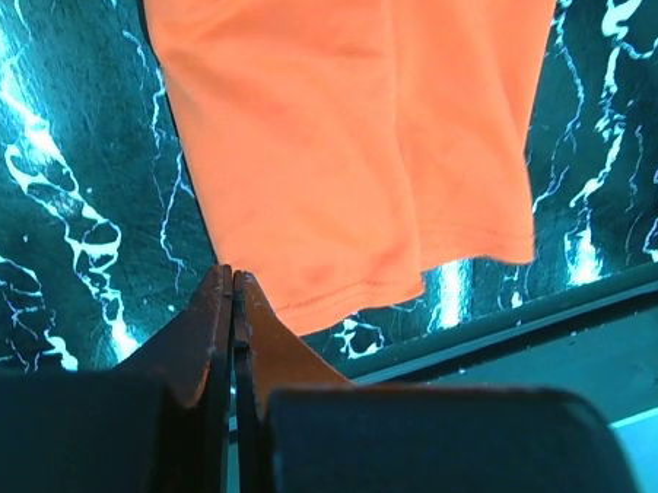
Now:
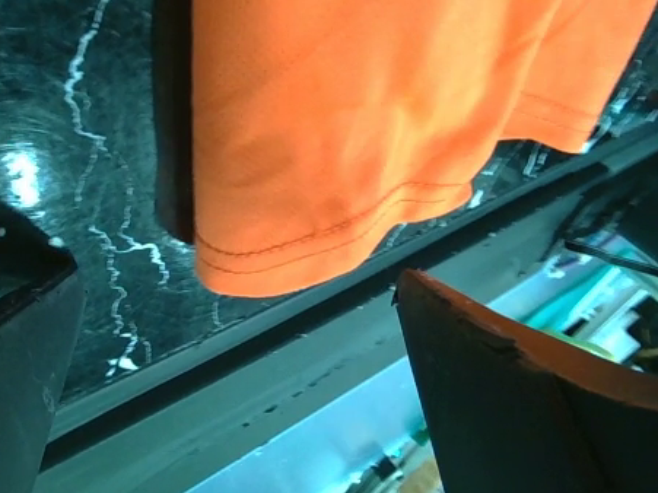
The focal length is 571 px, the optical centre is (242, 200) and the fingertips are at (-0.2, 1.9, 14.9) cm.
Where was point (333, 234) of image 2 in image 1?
[300, 307]
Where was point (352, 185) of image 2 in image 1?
[307, 280]
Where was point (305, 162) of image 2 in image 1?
[272, 269]
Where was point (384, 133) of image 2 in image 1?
[328, 254]
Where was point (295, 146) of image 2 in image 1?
[263, 261]
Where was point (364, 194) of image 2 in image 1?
[319, 286]
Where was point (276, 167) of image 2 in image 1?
[256, 270]
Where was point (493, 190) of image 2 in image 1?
[530, 292]
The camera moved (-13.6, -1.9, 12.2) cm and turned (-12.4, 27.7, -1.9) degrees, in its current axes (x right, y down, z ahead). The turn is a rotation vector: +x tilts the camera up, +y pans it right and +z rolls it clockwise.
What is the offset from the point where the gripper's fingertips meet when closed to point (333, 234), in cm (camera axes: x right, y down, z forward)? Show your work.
Match in image 1: (300, 307)
Lens distortion: small
With the camera's turn undone = (300, 307) rotated by (12.4, -27.7, 1.9) degrees = (11, 180)
Disparity in x = 11 - 333 = -322 px
Pixels from centre = 11 - 242 = -231 px
Depth = (focal length × move right - pixels from centre × move ahead) / disparity = (571 × (-13.6) - (-231) × 12.2) / (-322) = (-7765.6 - (-2818.2)) / (-322) = -4947.4 / (-322) = 15.4 cm
Right of the camera = (x - centre x) × depth / focal length = (333 - 242) × 15.4 / 571 = 2.5 cm
Down from the camera = (y - centre y) × depth / focal length = (234 - 200) × 15.4 / 571 = 0.9 cm
From the fingertips = (right, down, depth) - fingertips = (2.5, 0.9, 15.4) - (-0.2, 1.9, 14.9) = (2.7, -1.0, 0.5) cm
Would the fingertips close on that exact spot? maybe
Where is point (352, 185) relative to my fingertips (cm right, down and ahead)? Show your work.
Match in image 1: (307, 280)
Lens distortion: small
With the camera's turn undone = (307, 280) rotated by (12.4, -27.7, 1.9) degrees = (19, 152)
Disparity in x = 19 - 352 = -333 px
Pixels from centre = 19 - 242 = -223 px
Depth = (focal length × move right - pixels from centre × move ahead) / disparity = (571 × (-13.6) - (-223) × 12.2) / (-333) = (-7765.6 - (-2720.6)) / (-333) = -5045 / (-333) = 15.2 cm
Right of the camera = (x - centre x) × depth / focal length = (352 - 242) × 15.2 / 571 = 2.9 cm
Down from the camera = (y - centre y) × depth / focal length = (185 - 200) × 15.2 / 571 = -0.4 cm
From the fingertips = (right, down, depth) - fingertips = (2.9, -0.4, 15.2) - (-0.2, 1.9, 14.9) = (3.1, -2.3, 0.3) cm
Would the fingertips close on that exact spot? no
